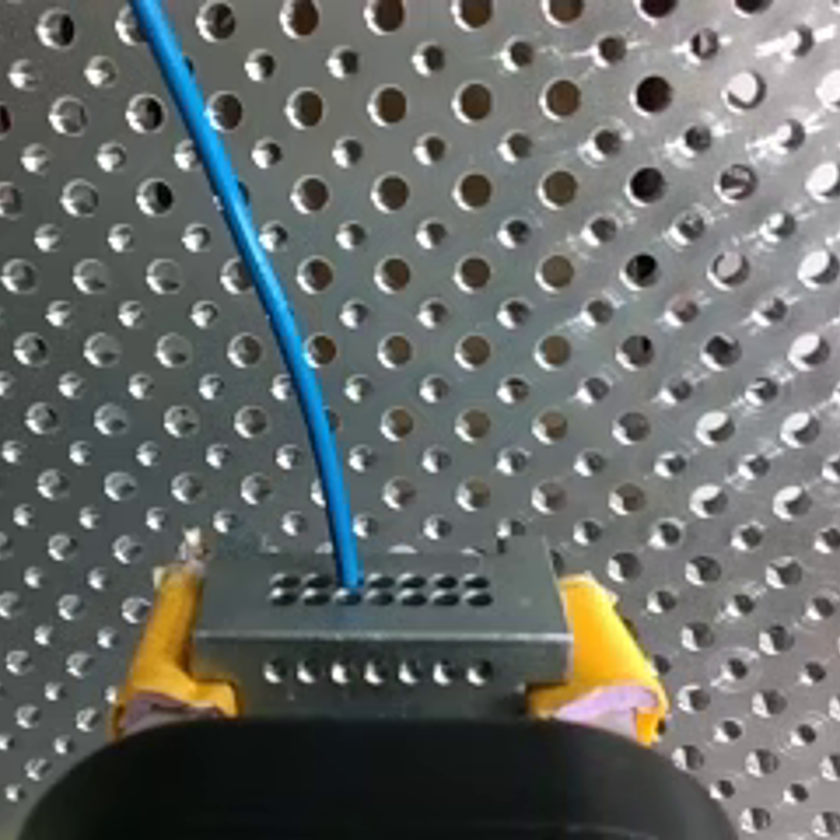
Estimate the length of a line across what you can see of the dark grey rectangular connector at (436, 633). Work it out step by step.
Actual size: about 3.9 cm
Opposite edges: (197, 625), (568, 638)
Apparent size = sqrt((568 - 197)^2 + (638 - 625)^2) = 371 px
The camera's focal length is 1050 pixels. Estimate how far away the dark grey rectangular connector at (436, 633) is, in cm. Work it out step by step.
Depth = focal length * actual size / apparent size = 1050 * 3.9 / 371 = 11.0 cm
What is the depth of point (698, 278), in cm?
25.2
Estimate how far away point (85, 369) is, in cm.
28.7
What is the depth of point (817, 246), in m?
0.246
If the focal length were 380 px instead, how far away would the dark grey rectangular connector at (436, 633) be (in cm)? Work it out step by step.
Depth = focal length * actual size / apparent size = 380 * 3.9 / 371 = 4.0 cm
